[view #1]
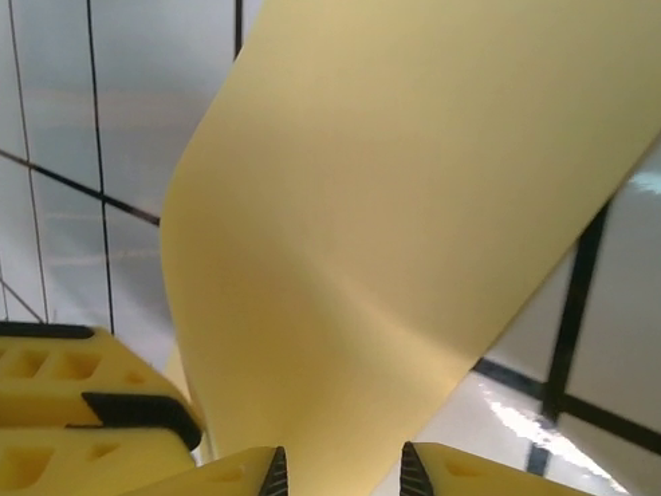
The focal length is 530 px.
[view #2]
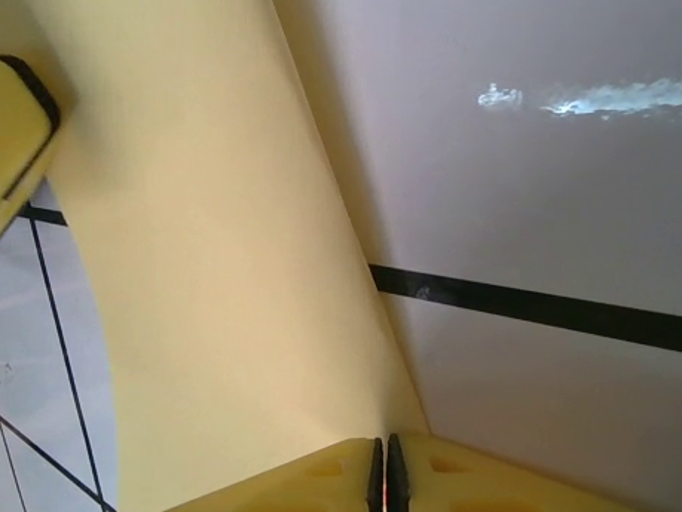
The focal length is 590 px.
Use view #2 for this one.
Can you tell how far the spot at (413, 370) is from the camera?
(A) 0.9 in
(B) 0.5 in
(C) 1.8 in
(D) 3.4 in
(D) 3.4 in
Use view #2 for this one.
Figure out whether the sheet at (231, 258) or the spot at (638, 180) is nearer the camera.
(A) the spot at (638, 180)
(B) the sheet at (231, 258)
(A) the spot at (638, 180)
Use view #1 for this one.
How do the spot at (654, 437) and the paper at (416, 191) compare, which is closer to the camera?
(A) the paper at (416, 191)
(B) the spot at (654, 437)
(B) the spot at (654, 437)
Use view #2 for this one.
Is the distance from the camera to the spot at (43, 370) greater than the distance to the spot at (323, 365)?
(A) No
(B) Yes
(B) Yes
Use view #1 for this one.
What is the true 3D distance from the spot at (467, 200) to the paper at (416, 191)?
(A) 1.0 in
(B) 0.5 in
(B) 0.5 in
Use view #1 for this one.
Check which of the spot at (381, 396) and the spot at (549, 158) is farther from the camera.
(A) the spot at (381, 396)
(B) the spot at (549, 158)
(A) the spot at (381, 396)
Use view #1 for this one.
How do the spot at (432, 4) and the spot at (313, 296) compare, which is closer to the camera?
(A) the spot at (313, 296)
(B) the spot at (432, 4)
(B) the spot at (432, 4)
